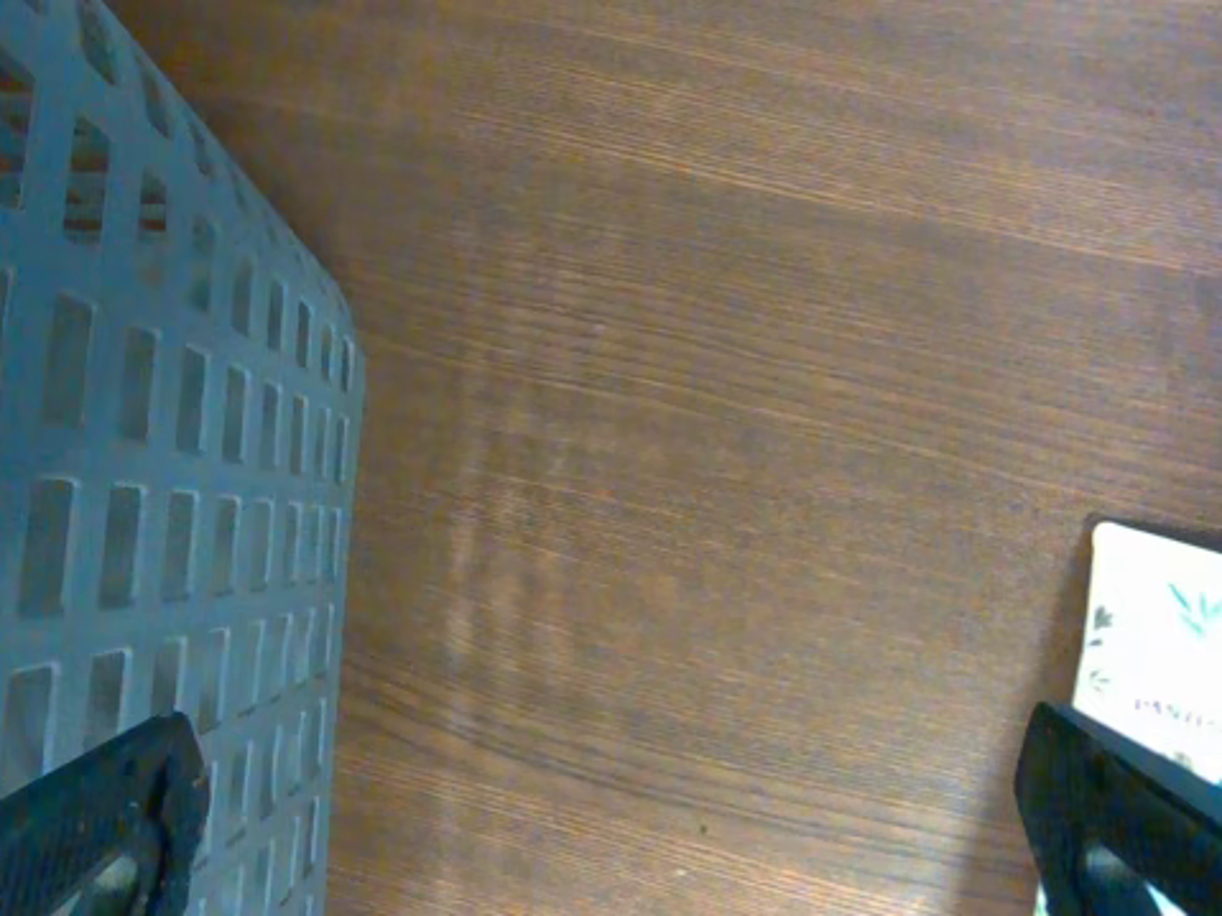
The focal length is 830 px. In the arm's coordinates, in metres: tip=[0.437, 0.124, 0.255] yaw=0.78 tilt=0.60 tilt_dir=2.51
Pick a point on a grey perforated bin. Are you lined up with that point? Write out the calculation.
Grey perforated bin: at (85, 496)
Spot straight below the gripper: (681, 624)
Error right in the picture ≈ -0.115 m
Error up in the picture ≈ 0.035 m
Picture right, in the arm's axes = (cos(yaw), sin(yaw)) = (cos(0.78), sin(0.78)) = (0.711, 0.703)
Picture up, in the arm's axes = (-sin(yaw), cos(yaw)) = (-0.703, 0.711)
Move = error right × picture right + error up × picture up = -0.115 × (0.711, 0.703) + 0.035 × (-0.703, 0.711) = (-0.106, -0.056) m
Goal = tip + move = (0.437, 0.124) + (-0.106, -0.056) = (0.331, 0.068) m
Distance to move = √((-0.106)² + (-0.056)²) = 0.120 m
Lined up (within 0.02 m)? 0.120 ≥ 0.02, so no
